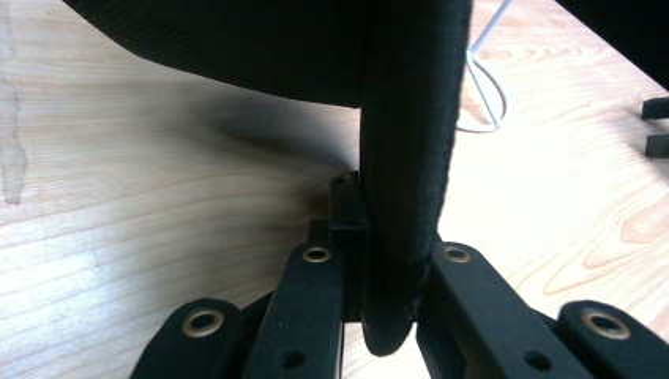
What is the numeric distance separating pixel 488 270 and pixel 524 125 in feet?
0.941

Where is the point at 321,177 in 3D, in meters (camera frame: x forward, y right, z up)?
(0.203, -0.008, 0.007)

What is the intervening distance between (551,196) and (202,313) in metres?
0.276

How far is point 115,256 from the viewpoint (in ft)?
0.473

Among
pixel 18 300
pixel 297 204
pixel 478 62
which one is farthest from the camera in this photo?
pixel 478 62

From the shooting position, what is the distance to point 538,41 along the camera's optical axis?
1.459 feet

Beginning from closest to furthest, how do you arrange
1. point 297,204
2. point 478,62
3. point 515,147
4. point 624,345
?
point 624,345 → point 297,204 → point 515,147 → point 478,62

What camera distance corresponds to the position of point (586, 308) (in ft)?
0.198

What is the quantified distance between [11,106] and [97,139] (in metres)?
0.042

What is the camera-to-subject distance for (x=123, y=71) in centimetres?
20.3

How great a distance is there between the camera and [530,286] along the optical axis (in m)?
0.202

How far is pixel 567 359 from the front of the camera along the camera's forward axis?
4.8 centimetres

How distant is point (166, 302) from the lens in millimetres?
140

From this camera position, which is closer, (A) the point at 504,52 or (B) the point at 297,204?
(B) the point at 297,204

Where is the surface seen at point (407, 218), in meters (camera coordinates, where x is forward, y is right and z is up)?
(0.062, 0.013, -0.005)

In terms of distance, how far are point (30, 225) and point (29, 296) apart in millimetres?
31

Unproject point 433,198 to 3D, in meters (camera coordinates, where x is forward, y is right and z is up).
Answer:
(0.059, 0.017, -0.001)

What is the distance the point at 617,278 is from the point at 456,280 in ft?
0.777

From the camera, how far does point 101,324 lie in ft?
0.422

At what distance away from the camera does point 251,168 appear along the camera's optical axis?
0.191 metres

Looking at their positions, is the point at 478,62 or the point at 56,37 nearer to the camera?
the point at 56,37

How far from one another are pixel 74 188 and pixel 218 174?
0.063 metres

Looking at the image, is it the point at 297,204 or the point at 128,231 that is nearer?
the point at 128,231
